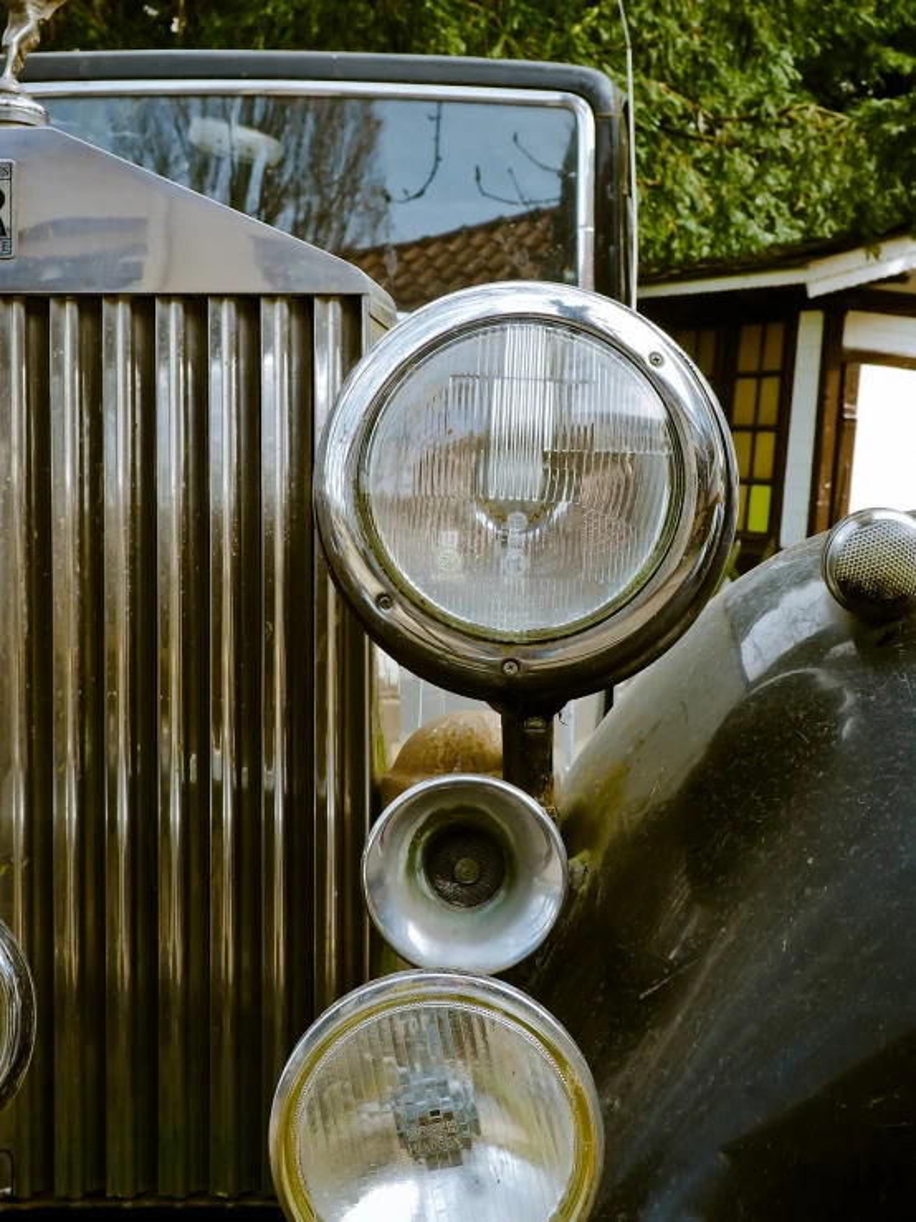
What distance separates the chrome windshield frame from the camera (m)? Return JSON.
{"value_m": 2.20}
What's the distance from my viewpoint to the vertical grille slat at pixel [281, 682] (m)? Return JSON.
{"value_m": 1.45}
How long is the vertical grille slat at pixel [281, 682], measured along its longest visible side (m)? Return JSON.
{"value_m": 0.58}
